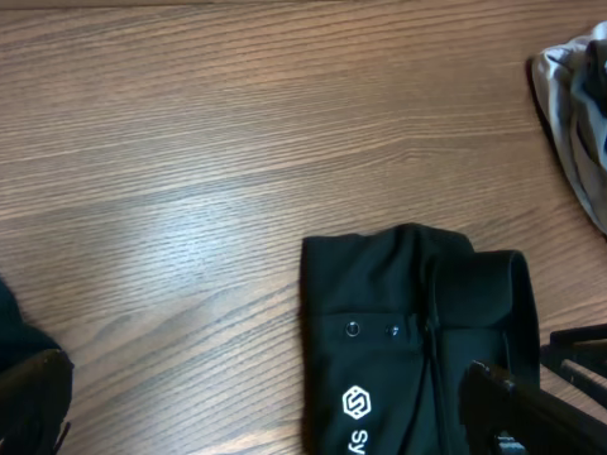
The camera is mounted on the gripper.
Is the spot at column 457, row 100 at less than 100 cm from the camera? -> yes
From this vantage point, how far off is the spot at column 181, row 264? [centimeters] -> 33.2
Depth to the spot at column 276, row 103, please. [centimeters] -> 38.4
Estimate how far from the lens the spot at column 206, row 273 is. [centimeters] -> 33.9
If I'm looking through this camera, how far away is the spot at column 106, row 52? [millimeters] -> 330
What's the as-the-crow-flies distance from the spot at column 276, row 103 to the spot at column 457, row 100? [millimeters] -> 214
